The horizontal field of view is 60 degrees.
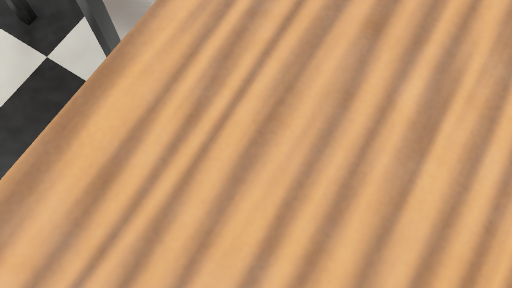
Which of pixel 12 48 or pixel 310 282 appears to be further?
pixel 12 48

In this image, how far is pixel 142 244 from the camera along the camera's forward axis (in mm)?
357

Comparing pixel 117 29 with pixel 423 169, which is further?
pixel 117 29

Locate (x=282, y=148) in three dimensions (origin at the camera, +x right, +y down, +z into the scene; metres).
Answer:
(0.023, 0.004, 0.389)

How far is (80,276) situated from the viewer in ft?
1.137

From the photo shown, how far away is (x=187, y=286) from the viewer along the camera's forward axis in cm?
34.6

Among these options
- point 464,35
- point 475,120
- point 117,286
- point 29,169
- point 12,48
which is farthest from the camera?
point 12,48

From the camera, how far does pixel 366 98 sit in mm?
409

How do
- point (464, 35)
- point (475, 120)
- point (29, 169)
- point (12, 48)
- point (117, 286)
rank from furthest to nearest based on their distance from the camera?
point (12, 48)
point (464, 35)
point (475, 120)
point (29, 169)
point (117, 286)

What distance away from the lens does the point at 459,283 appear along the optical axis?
35.4 cm

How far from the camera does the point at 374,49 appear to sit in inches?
16.84

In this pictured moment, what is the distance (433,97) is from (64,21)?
118.7 cm

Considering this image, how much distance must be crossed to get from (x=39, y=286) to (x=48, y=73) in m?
1.028

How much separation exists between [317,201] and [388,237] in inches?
2.55

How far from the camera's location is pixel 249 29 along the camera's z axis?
431 mm

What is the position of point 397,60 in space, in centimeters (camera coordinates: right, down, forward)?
(13.6, -8.0, 42.4)

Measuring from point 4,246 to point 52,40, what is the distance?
1066 mm

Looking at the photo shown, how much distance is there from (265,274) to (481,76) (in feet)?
0.904

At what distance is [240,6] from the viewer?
44.0cm

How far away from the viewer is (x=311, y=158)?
387mm

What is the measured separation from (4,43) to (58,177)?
3.586 feet

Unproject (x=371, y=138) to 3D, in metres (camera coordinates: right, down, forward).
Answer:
(0.103, -0.005, 0.395)
